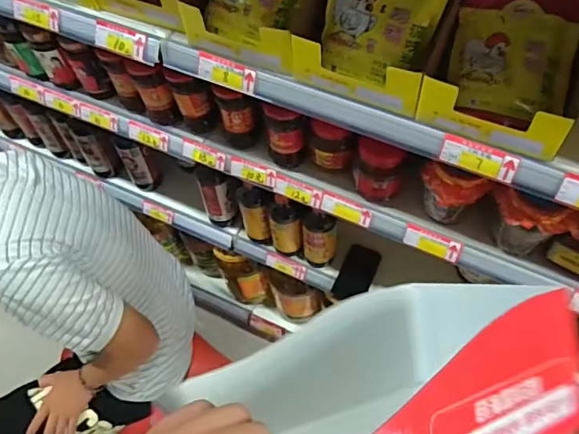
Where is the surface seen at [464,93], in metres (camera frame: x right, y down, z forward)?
(0.208, -0.147, 0.560)

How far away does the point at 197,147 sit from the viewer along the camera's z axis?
2.926 feet

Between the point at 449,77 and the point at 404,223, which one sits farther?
the point at 404,223

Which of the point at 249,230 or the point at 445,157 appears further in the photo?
the point at 249,230

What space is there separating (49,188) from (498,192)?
2.589 feet

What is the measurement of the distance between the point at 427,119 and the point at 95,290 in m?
0.630

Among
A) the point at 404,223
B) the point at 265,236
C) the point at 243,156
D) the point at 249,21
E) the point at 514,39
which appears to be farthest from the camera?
the point at 265,236

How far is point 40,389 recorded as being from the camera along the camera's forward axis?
3.723 feet

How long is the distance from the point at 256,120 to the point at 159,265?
0.488 meters

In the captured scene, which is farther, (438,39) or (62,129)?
(62,129)

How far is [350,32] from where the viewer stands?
578mm

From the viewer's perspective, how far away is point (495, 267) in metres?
0.743

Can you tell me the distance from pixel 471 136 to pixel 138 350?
70.7 centimetres

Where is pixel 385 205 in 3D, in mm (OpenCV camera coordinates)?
(158, -19, 797)

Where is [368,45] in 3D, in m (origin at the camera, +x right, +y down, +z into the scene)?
(0.094, -0.205, 0.570)

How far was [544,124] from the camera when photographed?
1.638ft

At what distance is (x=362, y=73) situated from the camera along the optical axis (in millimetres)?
582

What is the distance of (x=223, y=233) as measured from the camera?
121.5cm

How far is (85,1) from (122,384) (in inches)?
30.57

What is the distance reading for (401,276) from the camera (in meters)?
1.118

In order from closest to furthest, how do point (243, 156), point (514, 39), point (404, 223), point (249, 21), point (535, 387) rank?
point (535, 387) → point (514, 39) → point (249, 21) → point (404, 223) → point (243, 156)

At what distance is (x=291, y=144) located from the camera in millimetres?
791

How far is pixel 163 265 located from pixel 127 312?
9.60 inches
